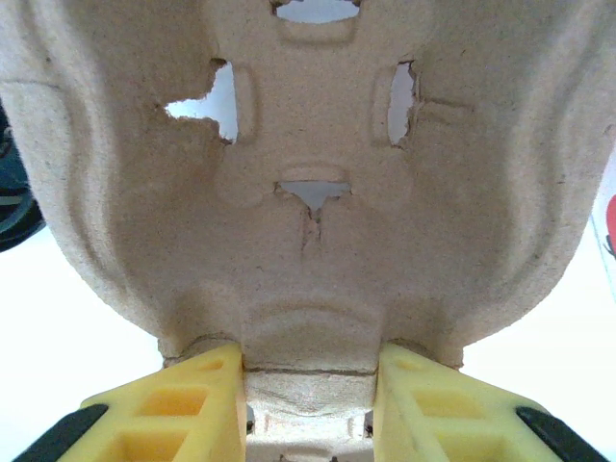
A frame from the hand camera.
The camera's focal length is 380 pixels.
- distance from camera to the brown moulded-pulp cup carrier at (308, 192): 0.116 m.
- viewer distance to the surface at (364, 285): 0.086 m.
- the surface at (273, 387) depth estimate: 0.087 m.
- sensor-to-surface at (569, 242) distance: 0.071 m.
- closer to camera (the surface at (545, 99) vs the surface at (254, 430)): The surface at (545, 99).
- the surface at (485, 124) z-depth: 0.075 m.
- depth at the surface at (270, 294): 0.083 m.
